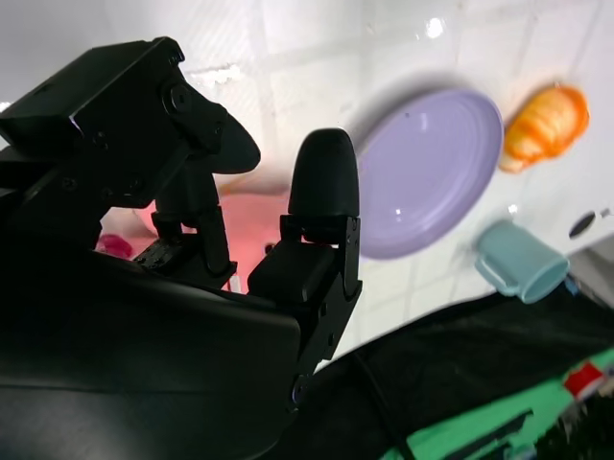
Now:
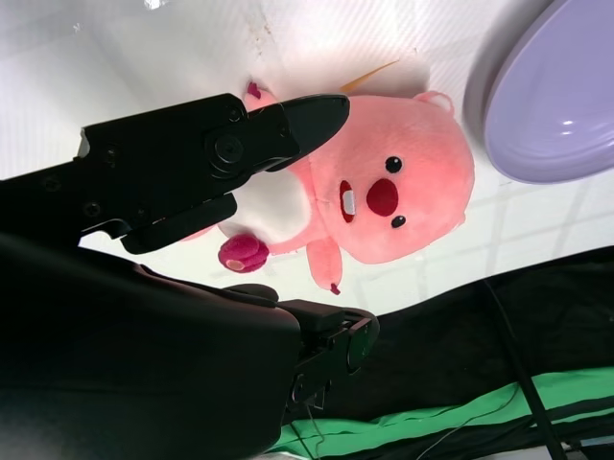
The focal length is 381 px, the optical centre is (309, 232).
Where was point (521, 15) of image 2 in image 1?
[352, 138]
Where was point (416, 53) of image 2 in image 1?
[281, 161]
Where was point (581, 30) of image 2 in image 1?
[392, 149]
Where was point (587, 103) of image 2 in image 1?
[405, 198]
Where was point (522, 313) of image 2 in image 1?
[389, 380]
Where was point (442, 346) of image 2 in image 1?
[326, 426]
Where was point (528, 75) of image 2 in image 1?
[363, 178]
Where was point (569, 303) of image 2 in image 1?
[424, 363]
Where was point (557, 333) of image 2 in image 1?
[420, 392]
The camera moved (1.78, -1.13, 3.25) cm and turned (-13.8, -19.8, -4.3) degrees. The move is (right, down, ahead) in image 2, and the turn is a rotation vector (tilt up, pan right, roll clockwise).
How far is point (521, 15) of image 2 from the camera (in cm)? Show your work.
Match in image 1: (352, 138)
Lens distortion: small
Without the rotation = (352, 138) rotated by (13.8, 19.8, 4.3) degrees = (523, 23)
Shift in y = 23 - 15 = 8 px, too small to triangulate
Depth by eye ~ 24.2 cm
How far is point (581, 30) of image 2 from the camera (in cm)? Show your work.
Match in image 1: (392, 149)
Lens distortion: small
Without the rotation = (392, 149) rotated by (13.8, 19.8, 4.3) degrees = (578, 35)
Shift in y = 35 - 30 = 5 px, too small to triangulate
Depth by eye ~ 25.1 cm
